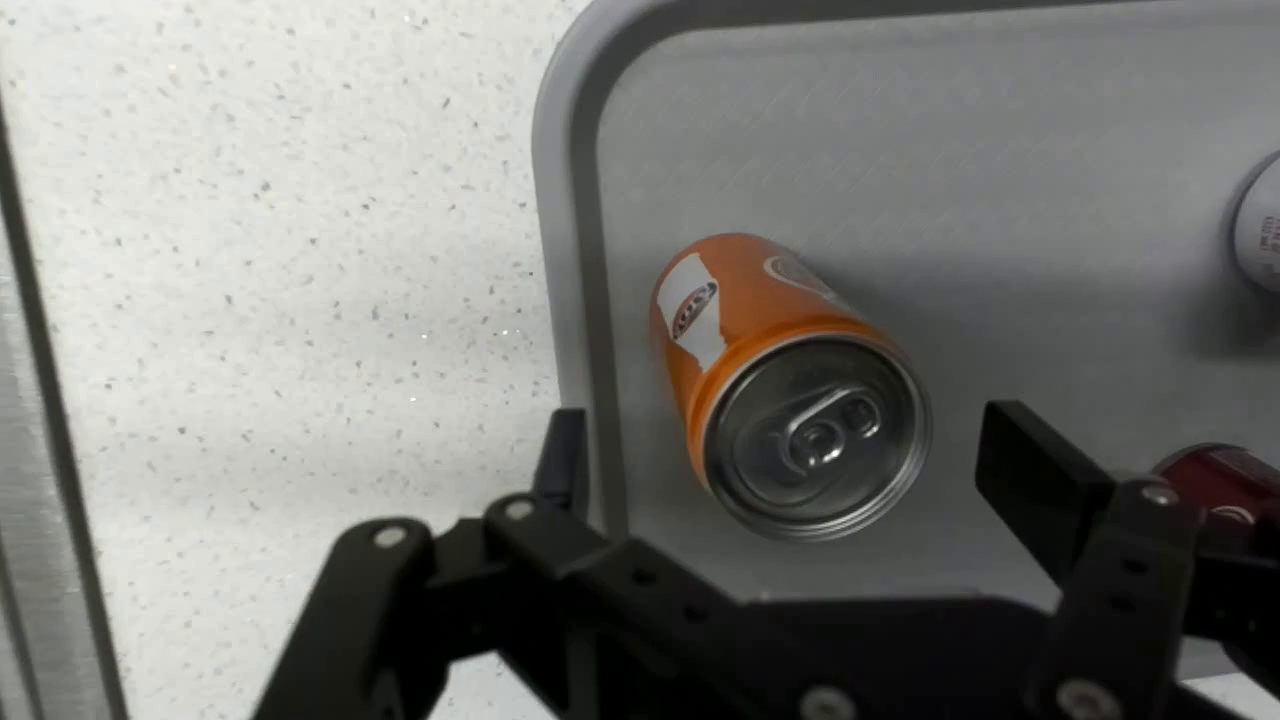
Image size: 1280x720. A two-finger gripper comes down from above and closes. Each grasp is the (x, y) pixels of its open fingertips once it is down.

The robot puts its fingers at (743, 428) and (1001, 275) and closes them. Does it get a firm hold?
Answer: No

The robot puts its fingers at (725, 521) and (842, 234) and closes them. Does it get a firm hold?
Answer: Yes

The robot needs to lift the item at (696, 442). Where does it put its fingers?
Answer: [[661, 466], [907, 306]]

